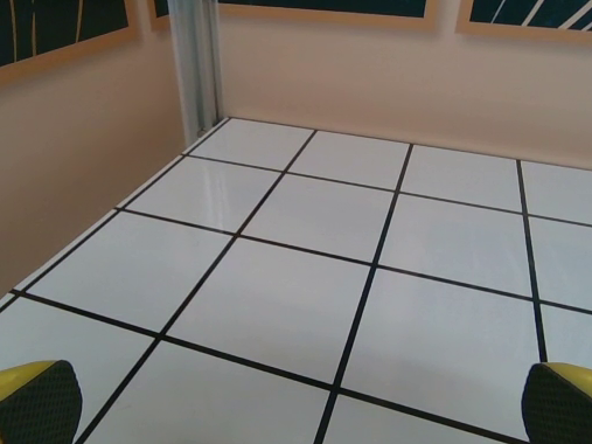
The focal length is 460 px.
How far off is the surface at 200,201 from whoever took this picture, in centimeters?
about 37.4 cm
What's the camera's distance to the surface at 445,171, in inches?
about 16.4 in
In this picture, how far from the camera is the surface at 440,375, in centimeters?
about 23.6 cm
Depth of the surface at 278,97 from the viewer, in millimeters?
about 517 mm
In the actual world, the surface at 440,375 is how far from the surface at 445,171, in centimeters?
about 22.7 cm
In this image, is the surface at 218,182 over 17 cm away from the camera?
yes
